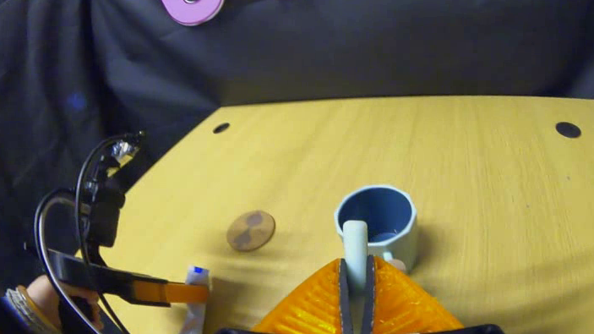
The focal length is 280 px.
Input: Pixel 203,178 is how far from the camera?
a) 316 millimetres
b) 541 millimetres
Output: b)
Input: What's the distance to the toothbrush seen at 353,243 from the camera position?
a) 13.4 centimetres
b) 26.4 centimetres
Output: a)
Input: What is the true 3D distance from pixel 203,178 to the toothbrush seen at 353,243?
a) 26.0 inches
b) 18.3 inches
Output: b)
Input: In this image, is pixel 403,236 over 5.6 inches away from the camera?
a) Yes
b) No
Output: a)
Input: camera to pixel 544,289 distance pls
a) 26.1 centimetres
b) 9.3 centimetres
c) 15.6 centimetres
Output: c)
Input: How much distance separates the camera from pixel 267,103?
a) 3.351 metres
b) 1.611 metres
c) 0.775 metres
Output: c)
